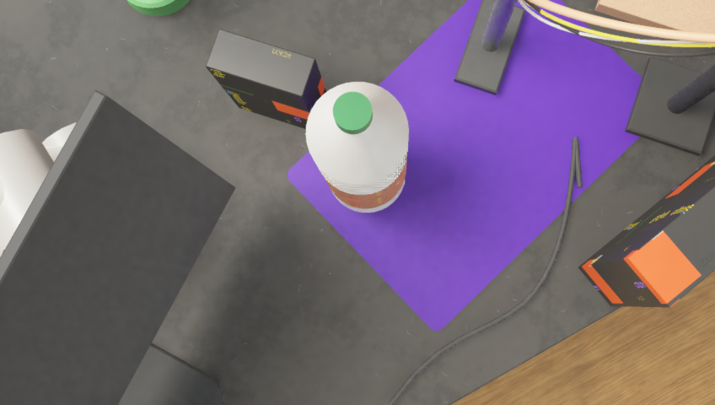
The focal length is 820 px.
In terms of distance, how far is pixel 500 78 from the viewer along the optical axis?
0.920 meters

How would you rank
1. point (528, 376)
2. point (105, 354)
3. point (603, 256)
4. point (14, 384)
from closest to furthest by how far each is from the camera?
point (14, 384) < point (105, 354) < point (603, 256) < point (528, 376)

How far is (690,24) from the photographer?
911 millimetres

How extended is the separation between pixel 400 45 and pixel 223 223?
0.289 m

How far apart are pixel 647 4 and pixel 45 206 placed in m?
0.714

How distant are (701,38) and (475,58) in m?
0.266

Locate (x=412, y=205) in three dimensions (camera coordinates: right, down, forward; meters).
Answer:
(0.062, 0.003, 0.922)

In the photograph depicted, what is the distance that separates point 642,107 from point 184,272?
20.75 inches

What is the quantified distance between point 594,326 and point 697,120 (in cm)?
99.2

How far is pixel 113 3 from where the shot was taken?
0.969 metres

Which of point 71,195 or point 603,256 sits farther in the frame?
point 603,256

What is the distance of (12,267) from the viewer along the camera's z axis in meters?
0.456

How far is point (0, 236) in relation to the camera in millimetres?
605

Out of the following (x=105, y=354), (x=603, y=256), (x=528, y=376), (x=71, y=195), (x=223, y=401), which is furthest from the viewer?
(x=528, y=376)

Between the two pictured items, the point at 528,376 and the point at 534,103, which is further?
the point at 528,376

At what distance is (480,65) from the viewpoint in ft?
3.026

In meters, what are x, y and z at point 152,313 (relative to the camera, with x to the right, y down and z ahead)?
(-0.193, 0.104, 0.769)

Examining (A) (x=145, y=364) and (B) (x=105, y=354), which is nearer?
(B) (x=105, y=354)

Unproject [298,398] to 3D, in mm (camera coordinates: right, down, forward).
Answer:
(-65, 216, 904)

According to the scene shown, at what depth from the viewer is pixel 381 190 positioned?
30.30 inches

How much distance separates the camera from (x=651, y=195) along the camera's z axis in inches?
35.93

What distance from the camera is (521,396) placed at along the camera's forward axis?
1803mm

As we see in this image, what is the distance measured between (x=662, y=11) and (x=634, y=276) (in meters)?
0.346
